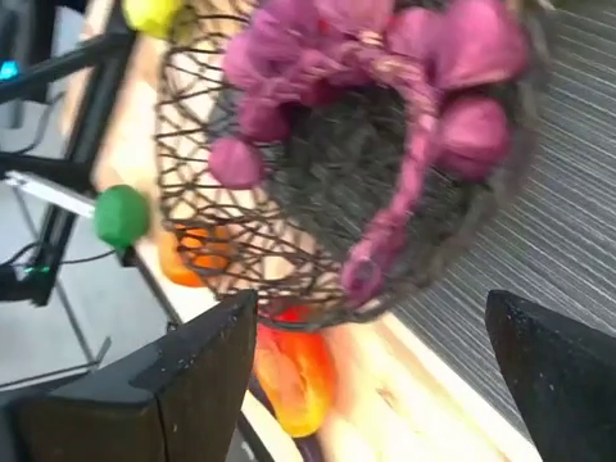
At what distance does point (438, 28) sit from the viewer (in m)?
0.231

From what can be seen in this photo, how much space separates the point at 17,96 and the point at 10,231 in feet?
11.825

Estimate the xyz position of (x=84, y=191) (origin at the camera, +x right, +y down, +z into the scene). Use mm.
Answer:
(-362, -64, 702)

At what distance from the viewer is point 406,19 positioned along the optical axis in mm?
243

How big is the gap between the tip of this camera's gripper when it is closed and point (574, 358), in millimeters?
48

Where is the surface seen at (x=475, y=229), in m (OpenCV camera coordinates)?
(0.078, -0.001, 0.189)

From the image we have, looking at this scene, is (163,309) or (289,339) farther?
(163,309)

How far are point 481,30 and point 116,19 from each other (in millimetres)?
577

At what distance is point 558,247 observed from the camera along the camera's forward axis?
0.260m

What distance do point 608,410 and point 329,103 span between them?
0.333m

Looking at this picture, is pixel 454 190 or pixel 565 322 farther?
pixel 454 190

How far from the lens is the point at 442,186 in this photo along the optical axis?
307 millimetres

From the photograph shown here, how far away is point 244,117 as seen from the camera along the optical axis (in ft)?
1.150

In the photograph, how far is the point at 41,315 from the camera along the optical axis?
10.594 ft

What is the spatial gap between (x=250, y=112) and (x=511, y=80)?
0.200 metres

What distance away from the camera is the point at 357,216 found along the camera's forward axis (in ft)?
1.174

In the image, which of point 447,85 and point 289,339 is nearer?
point 447,85

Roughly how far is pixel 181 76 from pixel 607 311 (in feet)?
1.270

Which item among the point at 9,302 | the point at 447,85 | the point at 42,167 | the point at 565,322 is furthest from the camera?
the point at 9,302

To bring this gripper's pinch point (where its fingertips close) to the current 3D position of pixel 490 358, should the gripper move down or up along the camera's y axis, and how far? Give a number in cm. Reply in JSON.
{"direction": "down", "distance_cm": 7.1}

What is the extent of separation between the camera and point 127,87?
2.085 ft

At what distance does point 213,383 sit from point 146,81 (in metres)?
0.611

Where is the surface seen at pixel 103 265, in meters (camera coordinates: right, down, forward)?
(-1.226, 0.206, 2.588)

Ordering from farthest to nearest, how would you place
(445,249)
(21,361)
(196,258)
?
(21,361) → (196,258) → (445,249)

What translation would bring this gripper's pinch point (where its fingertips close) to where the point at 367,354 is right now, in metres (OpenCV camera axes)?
(0.034, 0.087, 0.246)

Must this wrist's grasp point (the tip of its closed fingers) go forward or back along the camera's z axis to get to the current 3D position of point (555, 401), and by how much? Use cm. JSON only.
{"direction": "back", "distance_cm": 3.2}

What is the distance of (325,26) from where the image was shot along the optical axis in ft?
0.949
